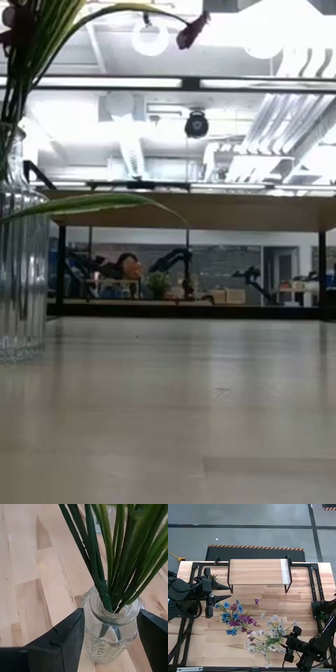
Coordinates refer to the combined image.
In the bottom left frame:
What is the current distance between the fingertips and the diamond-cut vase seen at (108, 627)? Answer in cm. 1.1
